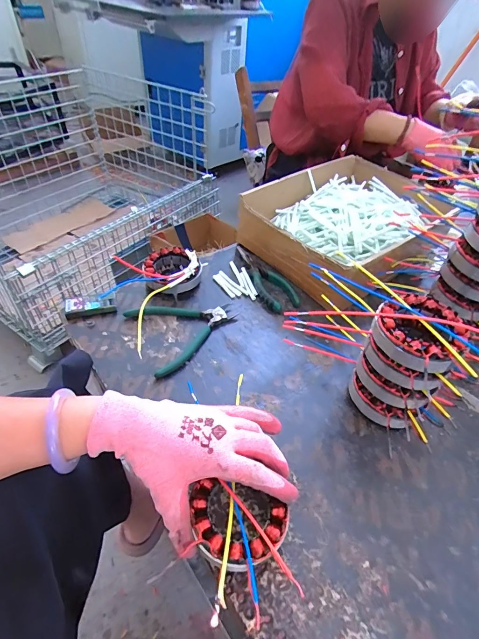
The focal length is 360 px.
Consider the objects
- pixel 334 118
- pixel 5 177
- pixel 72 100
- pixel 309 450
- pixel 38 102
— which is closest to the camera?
pixel 309 450

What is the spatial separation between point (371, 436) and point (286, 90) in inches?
36.27

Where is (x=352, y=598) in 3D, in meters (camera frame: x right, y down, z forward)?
(0.094, 0.232, 0.297)

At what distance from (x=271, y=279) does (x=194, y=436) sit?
1.094 ft

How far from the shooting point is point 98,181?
1.671 metres

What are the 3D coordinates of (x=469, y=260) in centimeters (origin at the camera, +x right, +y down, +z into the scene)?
(29.2, -7.5, 45.2)

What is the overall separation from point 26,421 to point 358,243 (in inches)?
20.27

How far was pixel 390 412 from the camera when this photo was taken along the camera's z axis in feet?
1.287

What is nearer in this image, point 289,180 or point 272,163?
point 289,180

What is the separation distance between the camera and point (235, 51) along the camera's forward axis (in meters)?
1.658

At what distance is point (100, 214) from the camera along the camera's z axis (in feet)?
5.047

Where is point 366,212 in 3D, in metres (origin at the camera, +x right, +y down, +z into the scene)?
(0.223, -0.187, 0.627)

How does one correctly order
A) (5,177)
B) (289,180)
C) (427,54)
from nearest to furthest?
(289,180)
(427,54)
(5,177)

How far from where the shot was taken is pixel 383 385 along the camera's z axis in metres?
0.381

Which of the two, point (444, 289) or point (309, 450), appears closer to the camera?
point (309, 450)

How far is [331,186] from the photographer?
0.679 m

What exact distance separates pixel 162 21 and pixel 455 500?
168.0cm

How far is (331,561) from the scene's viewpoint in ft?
1.032

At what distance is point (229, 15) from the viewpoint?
4.984 feet

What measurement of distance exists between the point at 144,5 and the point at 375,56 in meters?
1.116

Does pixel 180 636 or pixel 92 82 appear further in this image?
pixel 92 82

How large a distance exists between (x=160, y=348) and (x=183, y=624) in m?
0.611

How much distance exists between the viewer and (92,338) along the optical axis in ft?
1.557
